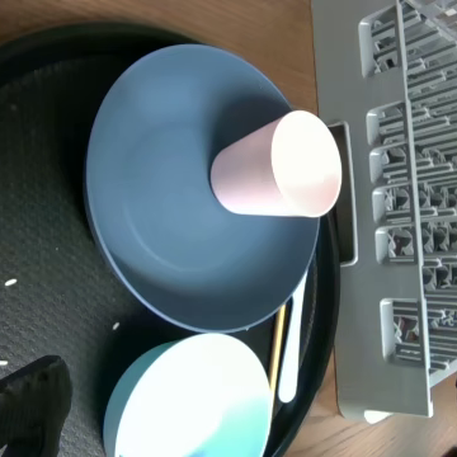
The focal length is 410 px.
TCP correction for the light-blue cup at <191, 397>: Left by 6 centimetres; down by 18 centimetres.
gripper advance to level with the light-blue cup at <191, 397>: 15 centimetres.
